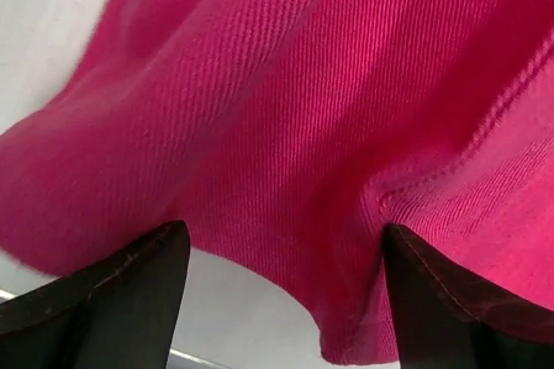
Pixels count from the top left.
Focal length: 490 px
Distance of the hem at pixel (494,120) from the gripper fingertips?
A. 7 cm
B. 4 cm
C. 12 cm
A
